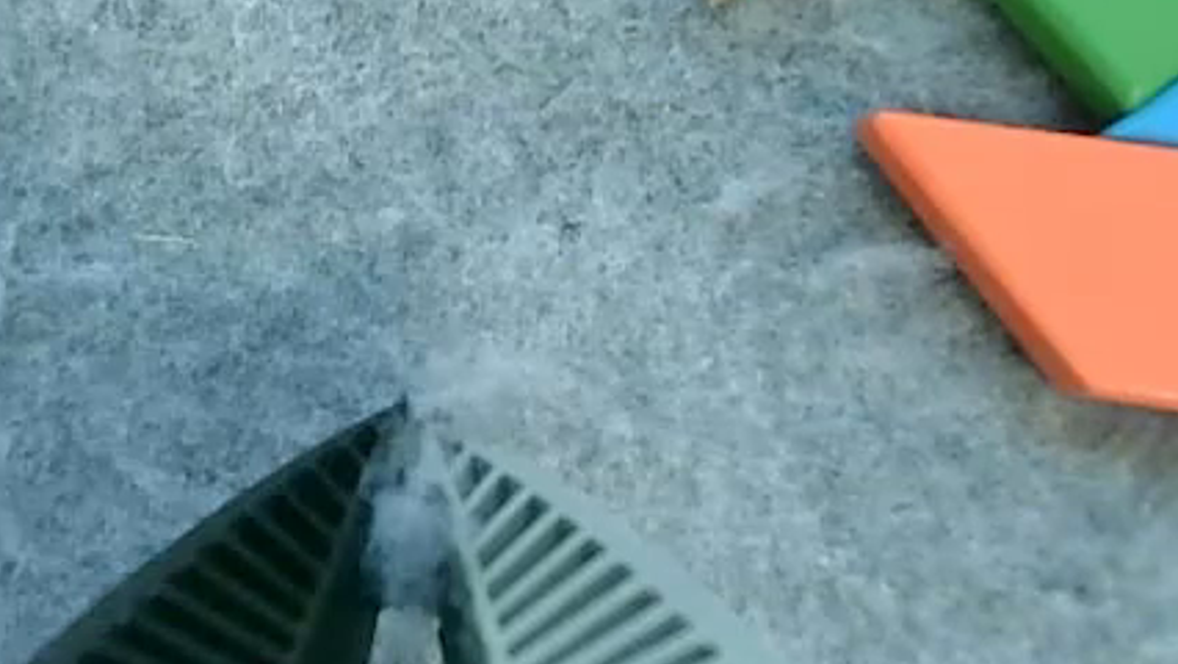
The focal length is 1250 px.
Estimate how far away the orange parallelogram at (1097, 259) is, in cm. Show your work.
Physical size ~ 2.4 cm
Endpoints: (1080, 393), (1113, 143)
Size in the image = sqrt((1113 - 1080)**2 + (393 - 143)**2) = 252 px
Distance from the camera = focal length * physical size / size in the image = 1250 * 2.4 / 252 = 11.9 cm
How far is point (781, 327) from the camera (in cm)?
13.1
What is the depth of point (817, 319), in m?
0.130
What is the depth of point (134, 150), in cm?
14.0
